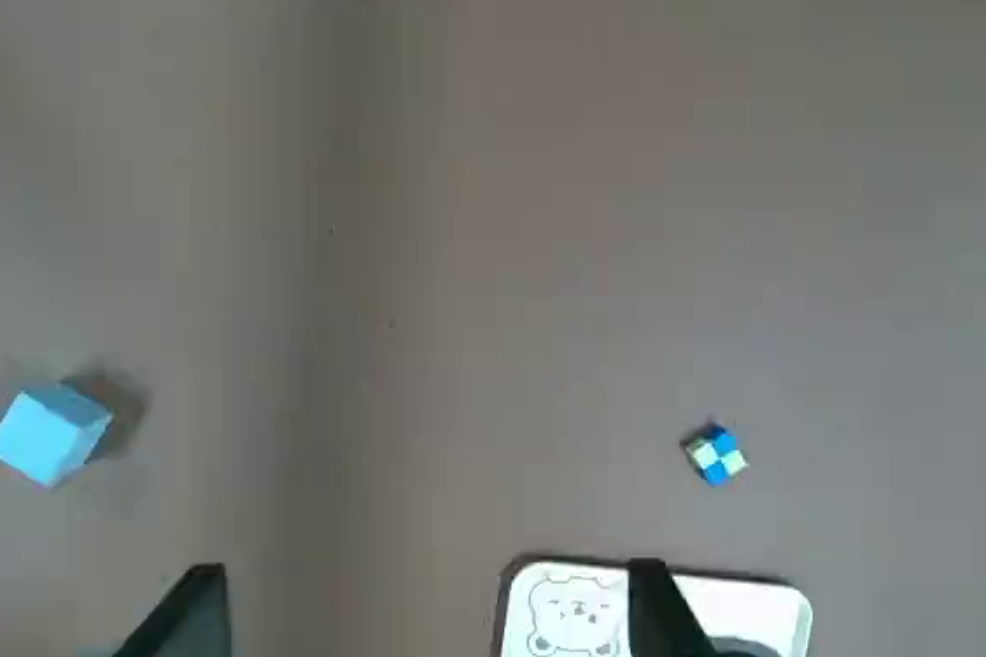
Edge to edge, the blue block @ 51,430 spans 74 millimetres.
